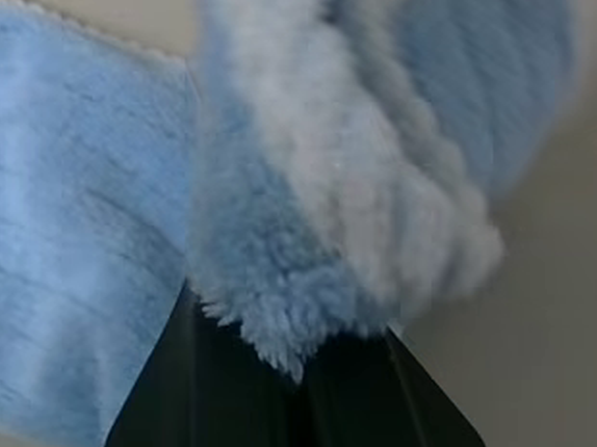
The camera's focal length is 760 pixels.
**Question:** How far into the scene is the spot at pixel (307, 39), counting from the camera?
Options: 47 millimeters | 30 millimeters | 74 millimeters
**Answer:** 74 millimeters

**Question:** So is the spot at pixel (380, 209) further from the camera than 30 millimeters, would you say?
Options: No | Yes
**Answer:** Yes

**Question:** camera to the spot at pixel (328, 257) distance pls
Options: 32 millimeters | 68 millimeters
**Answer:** 68 millimeters

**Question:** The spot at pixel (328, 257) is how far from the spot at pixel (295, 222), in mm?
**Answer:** 4 millimeters.

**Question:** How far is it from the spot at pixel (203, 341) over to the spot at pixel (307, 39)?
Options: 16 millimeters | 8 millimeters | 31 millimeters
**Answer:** 31 millimeters

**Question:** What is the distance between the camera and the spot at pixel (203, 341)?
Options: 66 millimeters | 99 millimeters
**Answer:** 66 millimeters

